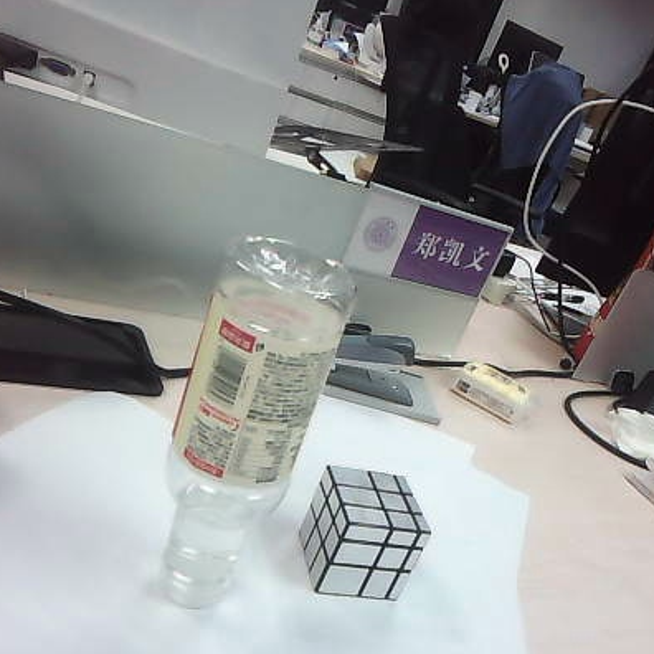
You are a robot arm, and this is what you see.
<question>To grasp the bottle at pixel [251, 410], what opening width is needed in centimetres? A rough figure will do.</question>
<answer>6 cm</answer>
